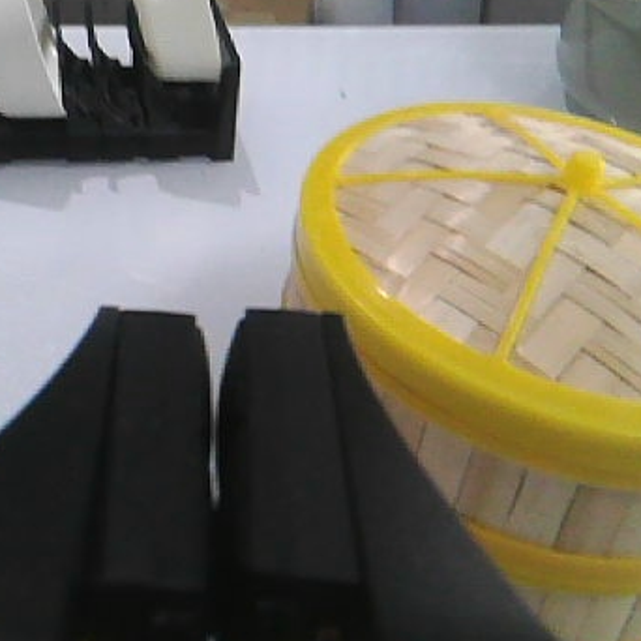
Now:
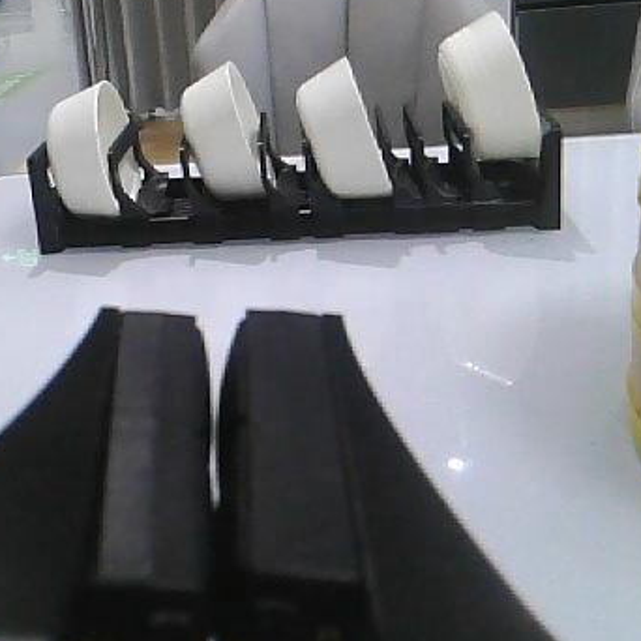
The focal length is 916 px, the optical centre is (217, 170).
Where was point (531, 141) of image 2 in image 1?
[210, 68]
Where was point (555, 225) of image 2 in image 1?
[228, 156]
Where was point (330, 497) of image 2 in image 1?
on the gripper
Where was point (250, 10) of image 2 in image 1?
out of view
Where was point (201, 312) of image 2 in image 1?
out of view
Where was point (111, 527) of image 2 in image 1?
on the gripper
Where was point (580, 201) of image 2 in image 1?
[254, 117]
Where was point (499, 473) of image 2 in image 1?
hidden
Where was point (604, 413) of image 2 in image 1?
hidden
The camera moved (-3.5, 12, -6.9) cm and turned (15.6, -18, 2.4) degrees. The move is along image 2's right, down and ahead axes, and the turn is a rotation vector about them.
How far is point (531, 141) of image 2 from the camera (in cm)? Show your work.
Same point in image 1: (210, 68)
Lens distortion: small
Corrected for the turn = (210, 68) rotated by (-15.6, 18, -2.4) degrees = (511, 316)
Shift in y = 316 − 141 = 175 px
Pixels from centre = 316 − 170 = 146 px
Depth = (focal length × move down − pixels from centre × move ahead) ÷ shift = (916 × 12 − 146 × (-6.9)) ÷ 175 = (10992 − (-1007.4)) ÷ 175 = 11999.4 ÷ 175 = 68.6 cm
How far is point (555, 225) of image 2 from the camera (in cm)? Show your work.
Same point in image 1: (228, 156)
Lens distortion: small
Corrected for the turn = (228, 156) rotated by (-15.6, 18, -2.4) degrees = (539, 412)
Shift in y = 412 − 225 = 187 px
Pixels from centre = 412 − 170 = 242 px
Depth = (focal length × move down − pixels from centre × move ahead) ÷ shift = (916 × 12 − 242 × (-6.9)) ÷ 187 = (10992 − (-1669.8)) ÷ 187 = 12661.8 ÷ 187 = 67.7 cm
